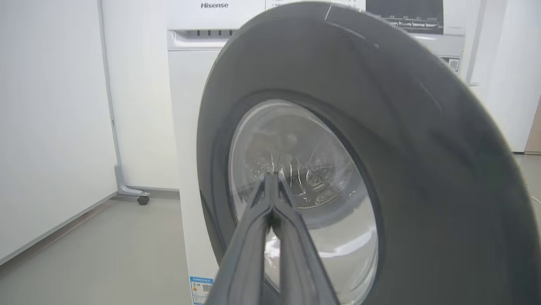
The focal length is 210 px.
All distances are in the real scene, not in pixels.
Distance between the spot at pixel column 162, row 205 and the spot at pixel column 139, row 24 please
94 centimetres
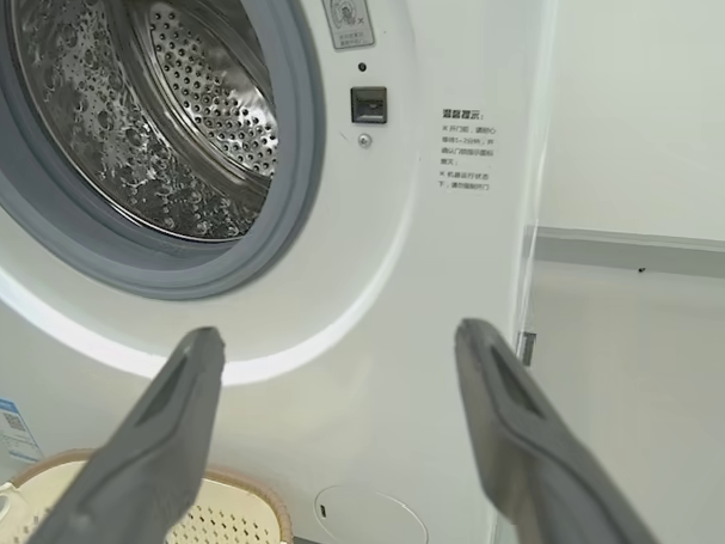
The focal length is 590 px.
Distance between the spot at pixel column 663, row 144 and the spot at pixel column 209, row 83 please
66 centimetres
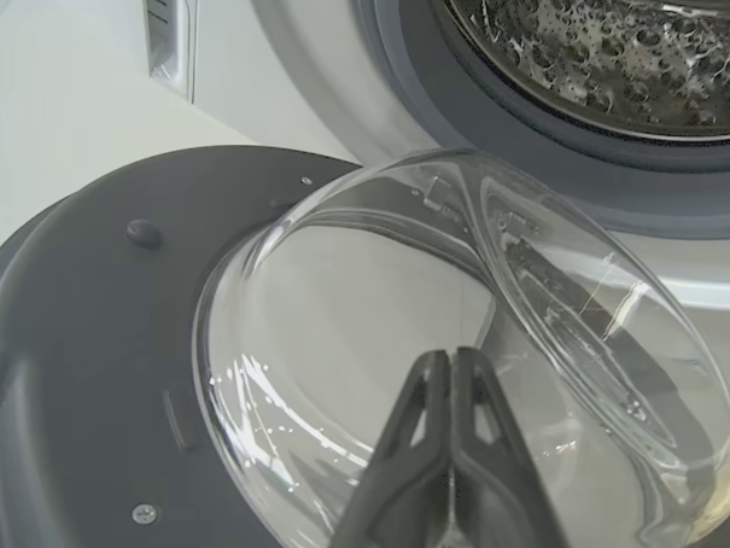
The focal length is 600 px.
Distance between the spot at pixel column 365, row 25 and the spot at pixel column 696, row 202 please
26 centimetres
